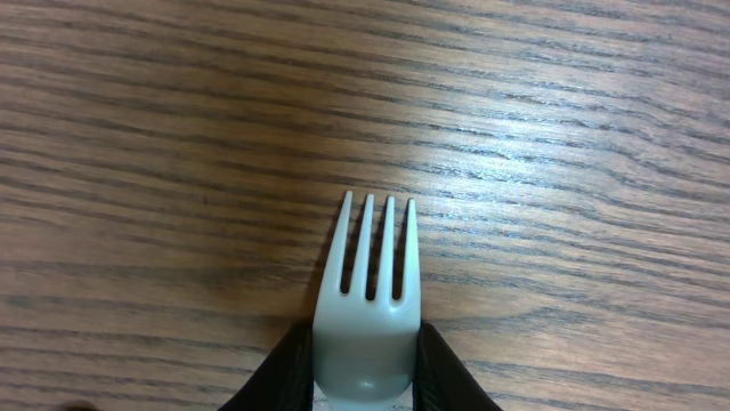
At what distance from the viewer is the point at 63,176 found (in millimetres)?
93

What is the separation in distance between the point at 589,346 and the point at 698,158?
55mm

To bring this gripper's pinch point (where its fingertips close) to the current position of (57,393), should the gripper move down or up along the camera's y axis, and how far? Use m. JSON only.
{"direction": "down", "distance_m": 0.018}

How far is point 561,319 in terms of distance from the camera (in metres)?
0.10

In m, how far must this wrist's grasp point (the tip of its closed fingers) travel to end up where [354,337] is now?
0.007

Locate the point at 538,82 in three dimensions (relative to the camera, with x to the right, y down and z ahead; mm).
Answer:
(41, -30, 88)

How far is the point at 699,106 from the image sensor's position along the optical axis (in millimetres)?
88

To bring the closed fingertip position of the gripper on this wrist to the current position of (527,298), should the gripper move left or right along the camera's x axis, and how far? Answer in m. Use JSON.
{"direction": "right", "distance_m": 0.043}

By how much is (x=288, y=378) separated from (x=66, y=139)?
82 mm

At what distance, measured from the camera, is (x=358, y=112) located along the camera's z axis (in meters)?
0.09

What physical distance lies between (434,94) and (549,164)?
1.32 inches

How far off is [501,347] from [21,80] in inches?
5.47

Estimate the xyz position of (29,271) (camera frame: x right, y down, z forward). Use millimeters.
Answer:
(-90, 17, 97)

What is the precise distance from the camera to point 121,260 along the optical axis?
97 mm

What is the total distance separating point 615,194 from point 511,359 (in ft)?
0.17

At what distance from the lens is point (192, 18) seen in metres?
0.09

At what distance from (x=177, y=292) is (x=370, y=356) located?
0.175 feet

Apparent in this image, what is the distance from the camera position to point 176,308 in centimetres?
9.8

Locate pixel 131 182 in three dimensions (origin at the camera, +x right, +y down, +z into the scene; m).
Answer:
(-0.060, -0.006, 0.093)

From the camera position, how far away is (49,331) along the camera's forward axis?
0.10m

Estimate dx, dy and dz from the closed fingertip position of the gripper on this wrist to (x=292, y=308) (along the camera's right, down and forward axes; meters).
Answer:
(-0.019, -0.007, 0.003)

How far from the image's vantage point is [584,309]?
9.7 centimetres
